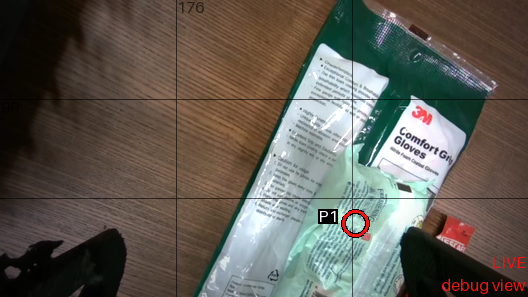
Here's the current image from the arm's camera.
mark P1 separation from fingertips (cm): 8
